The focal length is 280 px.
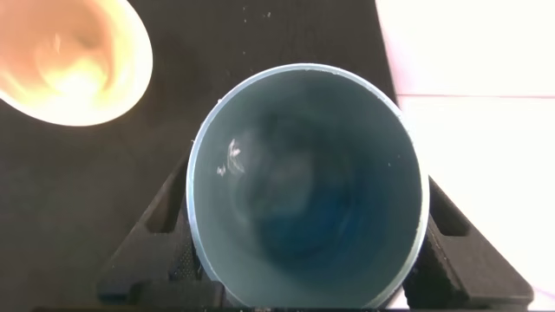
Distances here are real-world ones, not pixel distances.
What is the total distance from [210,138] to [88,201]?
229 mm

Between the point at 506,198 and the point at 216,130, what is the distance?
55.5 centimetres

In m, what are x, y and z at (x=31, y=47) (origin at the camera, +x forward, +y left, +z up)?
(0.202, 0.177, 0.081)

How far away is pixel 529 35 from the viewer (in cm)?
33.4

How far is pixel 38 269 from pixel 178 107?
0.614ft

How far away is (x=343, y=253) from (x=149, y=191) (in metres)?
0.232

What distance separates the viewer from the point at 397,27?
0.421 m

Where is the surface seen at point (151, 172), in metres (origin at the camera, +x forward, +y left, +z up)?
(0.280, 0.124, -0.013)

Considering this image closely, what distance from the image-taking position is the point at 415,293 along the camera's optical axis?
0.084 metres

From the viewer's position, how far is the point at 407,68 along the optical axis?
1.469 feet

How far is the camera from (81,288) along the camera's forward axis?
0.261 metres

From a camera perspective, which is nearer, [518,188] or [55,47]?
[55,47]

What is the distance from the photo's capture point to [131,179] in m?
0.270

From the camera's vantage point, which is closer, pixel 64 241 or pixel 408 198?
pixel 408 198

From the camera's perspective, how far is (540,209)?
0.435 m

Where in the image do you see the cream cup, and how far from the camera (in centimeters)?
(70, 56), 22.4 centimeters

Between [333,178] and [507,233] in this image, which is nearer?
[333,178]

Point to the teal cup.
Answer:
[309,187]

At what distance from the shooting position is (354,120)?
98mm
